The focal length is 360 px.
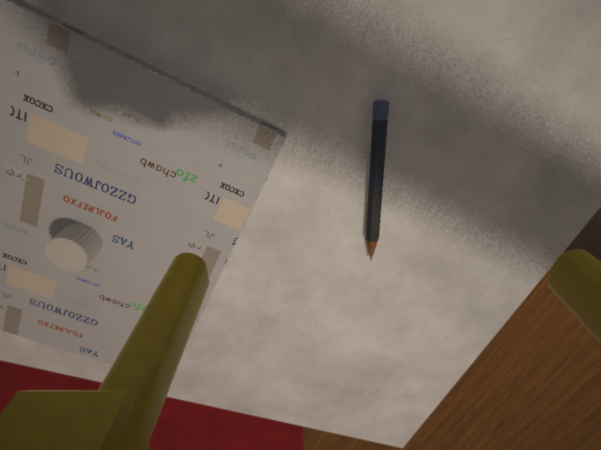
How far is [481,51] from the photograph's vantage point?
0.659 ft

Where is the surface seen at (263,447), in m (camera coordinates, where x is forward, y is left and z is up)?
(0.676, 0.069, -0.417)

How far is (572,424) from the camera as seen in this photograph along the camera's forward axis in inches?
59.85

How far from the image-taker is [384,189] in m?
0.24

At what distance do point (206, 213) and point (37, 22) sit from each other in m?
0.13

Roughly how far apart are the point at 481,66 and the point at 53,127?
24.7 centimetres

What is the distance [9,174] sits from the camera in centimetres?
22.2

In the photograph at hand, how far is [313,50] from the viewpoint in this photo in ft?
0.66

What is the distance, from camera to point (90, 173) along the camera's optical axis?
0.726 ft

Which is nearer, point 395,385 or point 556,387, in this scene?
point 395,385

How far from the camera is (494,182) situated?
23.8 cm

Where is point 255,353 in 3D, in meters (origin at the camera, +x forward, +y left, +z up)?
(0.312, 0.039, -0.112)

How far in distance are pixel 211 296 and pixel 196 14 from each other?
0.19 m

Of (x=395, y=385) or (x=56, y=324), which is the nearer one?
(x=56, y=324)

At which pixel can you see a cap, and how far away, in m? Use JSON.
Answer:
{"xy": [73, 247], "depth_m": 0.224}

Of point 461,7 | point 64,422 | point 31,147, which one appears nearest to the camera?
point 64,422

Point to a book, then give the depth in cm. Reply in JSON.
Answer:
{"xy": [111, 180], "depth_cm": 22.3}

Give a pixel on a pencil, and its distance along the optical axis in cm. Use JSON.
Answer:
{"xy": [377, 172], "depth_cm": 22.5}

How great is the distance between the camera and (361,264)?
10.57 inches

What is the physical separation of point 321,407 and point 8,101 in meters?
0.34
